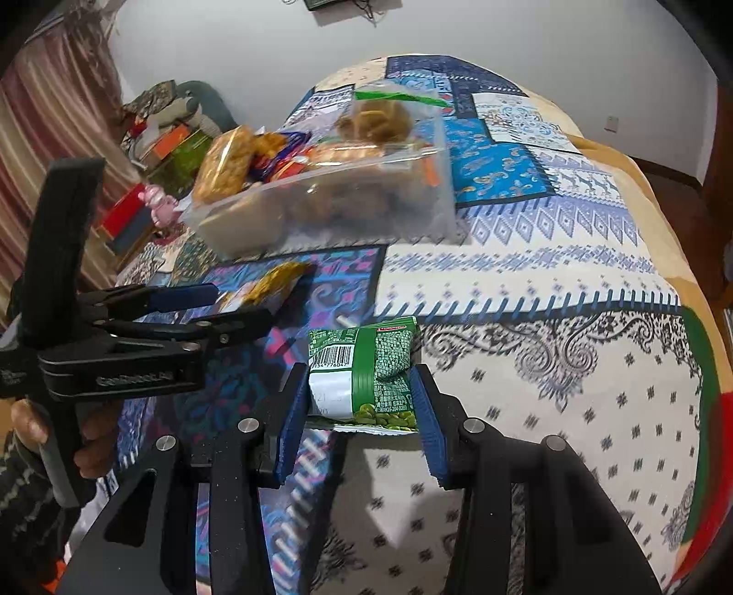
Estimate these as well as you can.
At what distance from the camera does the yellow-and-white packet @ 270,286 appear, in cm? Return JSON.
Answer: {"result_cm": 18.4}
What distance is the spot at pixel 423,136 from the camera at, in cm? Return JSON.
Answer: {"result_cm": 18.0}
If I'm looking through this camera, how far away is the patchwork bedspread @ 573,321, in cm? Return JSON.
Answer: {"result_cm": 12.6}
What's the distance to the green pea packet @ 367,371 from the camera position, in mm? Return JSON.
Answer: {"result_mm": 111}
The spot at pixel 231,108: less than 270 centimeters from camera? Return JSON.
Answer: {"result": true}
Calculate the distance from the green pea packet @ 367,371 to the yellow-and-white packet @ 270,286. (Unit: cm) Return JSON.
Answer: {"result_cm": 10.4}
